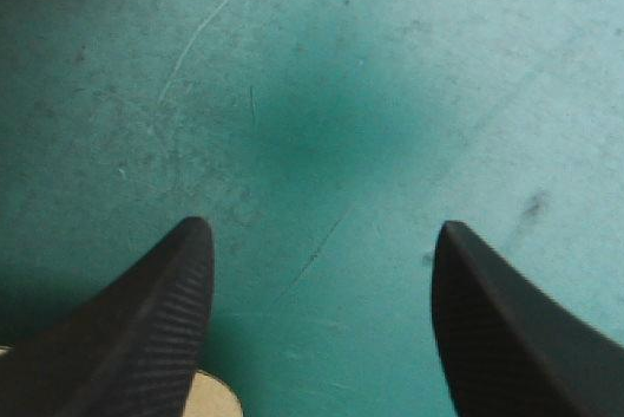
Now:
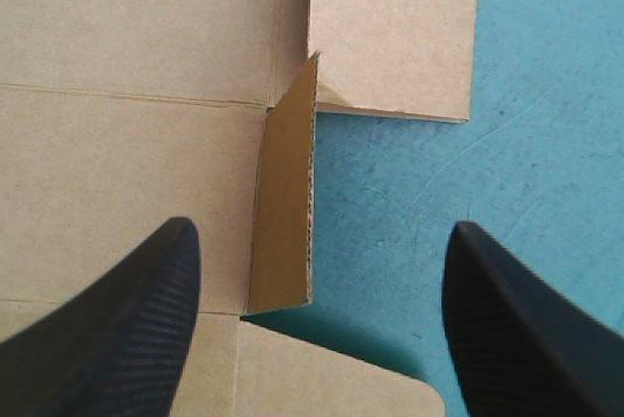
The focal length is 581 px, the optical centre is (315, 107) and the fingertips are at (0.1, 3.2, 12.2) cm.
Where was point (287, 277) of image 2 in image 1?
out of view
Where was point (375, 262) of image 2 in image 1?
[121, 199]
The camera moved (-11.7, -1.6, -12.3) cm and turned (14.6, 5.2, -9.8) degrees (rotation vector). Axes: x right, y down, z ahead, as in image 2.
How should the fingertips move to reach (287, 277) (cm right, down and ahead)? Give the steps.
In image 1: out of view, so can't triangulate
Depth ≈ 21.2 cm
Right of the camera = (x - centre x) × depth / focal length = (287 - 315) × 21.2 / 581 = -1.0 cm
Down from the camera = (y - centre y) × depth / focal length = (277 - 107) × 21.2 / 581 = 6.2 cm
From the fingertips = (right, down, depth) - fingertips = (-1.0, 6.2, 21.2) - (0.1, 3.2, 12.2) = (-1.1, 3.0, 9.0) cm
Between the fingers? no
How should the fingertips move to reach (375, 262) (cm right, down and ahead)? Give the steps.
In image 1: (121, 199)
Lens distortion: small
Corrected for the turn = (121, 199) rotated by (-14.6, -5.2, 9.8) degrees = (16, 322)
Parallax in x = 16 - 375 = -359 px
Pixels from centre = 16 - 315 = -299 px
Depth = (focal length × move right - pixels from centre × move ahead) / parallax = (581 × (-11.7) - (-299) × (-12.3)) / (-359) = (-6797.7 - 3677.7) / (-359) = -10475.4 / (-359) = 29.2 cm
Right of the camera = (x - centre x) × depth / focal length = (375 - 315) × 29.2 / 581 = 3.0 cm
Down from the camera = (y - centre y) × depth / focal length = (262 - 107) × 29.2 / 581 = 7.8 cm
From the fingertips = (right, down, depth) - fingertips = (3.0, 7.8, 29.2) - (0.1, 3.2, 12.2) = (2.9, 4.6, 17.0) cm
Between the fingers? no
